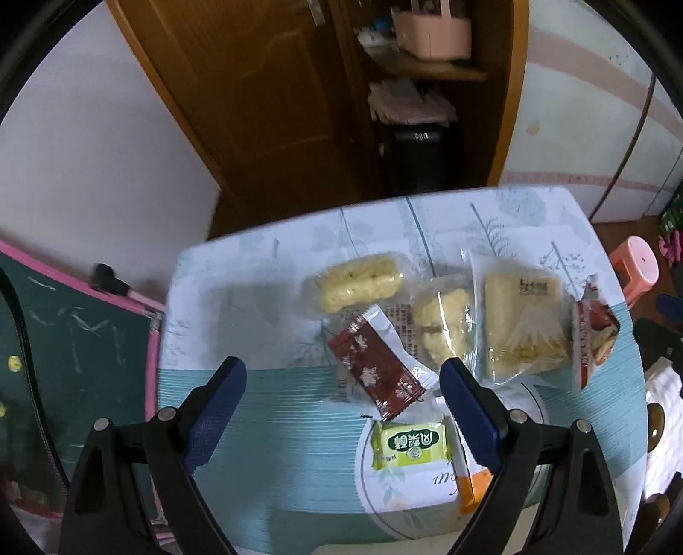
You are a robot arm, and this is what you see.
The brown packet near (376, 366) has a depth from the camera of 0.191 m.
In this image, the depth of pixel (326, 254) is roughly 0.314 m.
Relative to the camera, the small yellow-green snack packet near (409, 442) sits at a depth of 0.194 m.
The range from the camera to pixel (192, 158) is 1.094 m.
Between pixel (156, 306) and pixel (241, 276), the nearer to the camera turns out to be pixel (241, 276).
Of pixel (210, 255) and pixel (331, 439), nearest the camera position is pixel (331, 439).
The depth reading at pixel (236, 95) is 0.902 m.
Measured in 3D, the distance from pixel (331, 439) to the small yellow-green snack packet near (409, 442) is 0.076 m.
